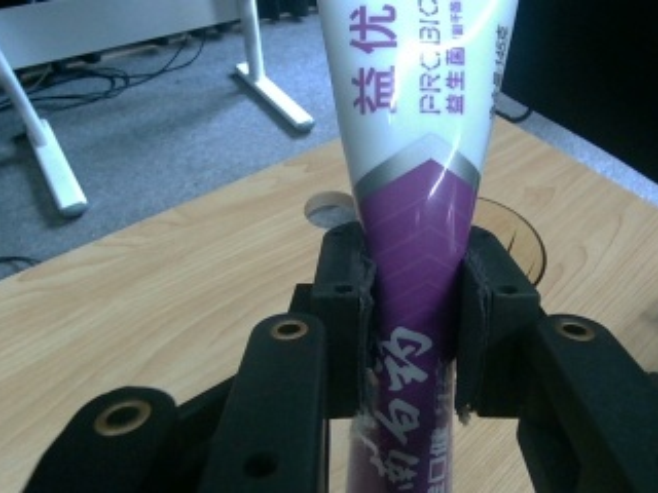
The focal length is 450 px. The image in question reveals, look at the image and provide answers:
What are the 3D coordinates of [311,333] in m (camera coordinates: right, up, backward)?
(-0.003, -0.014, -0.072)

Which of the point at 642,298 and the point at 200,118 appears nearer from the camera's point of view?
the point at 642,298

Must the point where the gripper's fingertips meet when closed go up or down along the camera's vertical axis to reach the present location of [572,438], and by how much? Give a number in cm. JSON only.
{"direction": "down", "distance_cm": 1.8}

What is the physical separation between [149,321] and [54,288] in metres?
0.082

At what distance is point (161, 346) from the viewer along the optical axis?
1.019ft

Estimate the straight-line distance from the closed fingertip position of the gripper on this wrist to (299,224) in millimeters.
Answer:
279

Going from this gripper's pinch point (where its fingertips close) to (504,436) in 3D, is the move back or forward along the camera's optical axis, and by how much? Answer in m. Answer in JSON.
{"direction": "forward", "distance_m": 0.151}

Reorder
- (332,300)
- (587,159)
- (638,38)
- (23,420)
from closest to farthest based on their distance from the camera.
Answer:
(332,300) → (23,420) → (638,38) → (587,159)

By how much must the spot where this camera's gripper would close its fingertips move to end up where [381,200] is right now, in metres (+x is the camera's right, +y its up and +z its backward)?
(-0.008, 0.016, 0.026)

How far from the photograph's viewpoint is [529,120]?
5.078 ft

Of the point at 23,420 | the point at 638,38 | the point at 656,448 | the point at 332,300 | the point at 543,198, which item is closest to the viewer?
the point at 656,448

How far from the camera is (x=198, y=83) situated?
1748 millimetres

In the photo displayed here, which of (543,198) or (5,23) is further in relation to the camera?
(5,23)

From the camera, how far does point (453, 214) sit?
85mm

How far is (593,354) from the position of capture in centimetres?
6.4

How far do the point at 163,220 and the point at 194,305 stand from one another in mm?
97

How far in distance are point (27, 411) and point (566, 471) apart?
0.315m

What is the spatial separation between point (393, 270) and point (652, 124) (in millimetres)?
1368

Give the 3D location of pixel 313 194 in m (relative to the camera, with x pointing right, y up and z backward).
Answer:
(-0.013, 0.048, -0.412)

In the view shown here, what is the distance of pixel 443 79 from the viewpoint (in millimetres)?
79

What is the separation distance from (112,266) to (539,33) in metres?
1.380

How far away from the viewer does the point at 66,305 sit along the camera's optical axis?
0.334 meters

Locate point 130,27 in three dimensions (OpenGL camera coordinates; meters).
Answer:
(-0.606, 0.673, -1.413)

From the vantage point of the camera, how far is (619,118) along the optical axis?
1.182 metres

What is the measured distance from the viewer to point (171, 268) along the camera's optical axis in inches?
14.03

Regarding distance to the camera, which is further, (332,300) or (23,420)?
(23,420)

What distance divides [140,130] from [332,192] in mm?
1327
